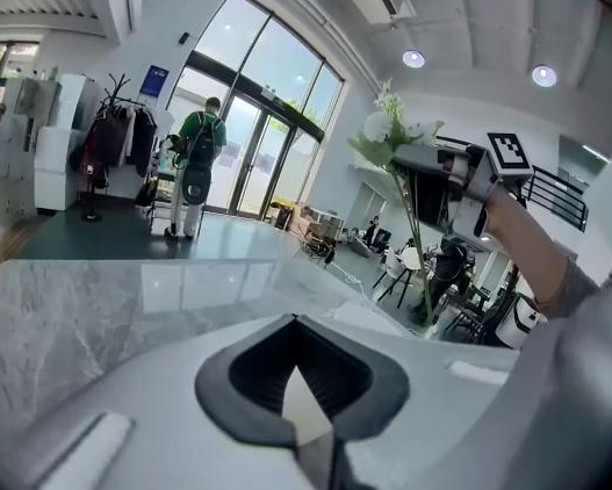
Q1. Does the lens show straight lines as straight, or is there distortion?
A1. strong fisheye distortion

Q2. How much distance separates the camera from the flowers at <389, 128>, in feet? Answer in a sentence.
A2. The flowers at <389, 128> sit about 0.7 ft away.

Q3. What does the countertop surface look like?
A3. grey marble-look with pale veining

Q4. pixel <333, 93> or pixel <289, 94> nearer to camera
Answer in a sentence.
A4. Pixel <289, 94> is nearer.

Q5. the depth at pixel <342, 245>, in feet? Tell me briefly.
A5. Somewhere near 18.0 ft.

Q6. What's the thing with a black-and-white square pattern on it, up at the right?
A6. a fiducial marker on a handheld gripper

